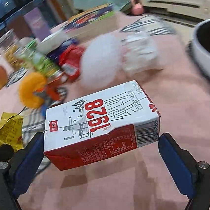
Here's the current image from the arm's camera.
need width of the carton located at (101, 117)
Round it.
Somewhere near 0.05 metres.
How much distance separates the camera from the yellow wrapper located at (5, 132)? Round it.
The yellow wrapper located at (5, 132) sits about 0.15 metres away.
